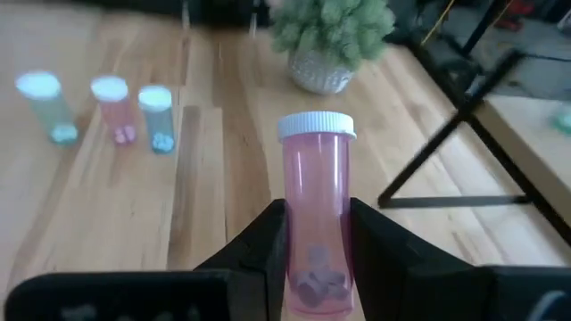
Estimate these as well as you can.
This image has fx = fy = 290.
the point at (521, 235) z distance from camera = 31 cm
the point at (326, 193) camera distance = 9 cm
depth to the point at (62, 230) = 22 cm
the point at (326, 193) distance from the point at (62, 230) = 23 cm
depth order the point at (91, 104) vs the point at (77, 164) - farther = the point at (91, 104)
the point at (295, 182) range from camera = 10 cm
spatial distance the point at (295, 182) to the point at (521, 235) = 33 cm
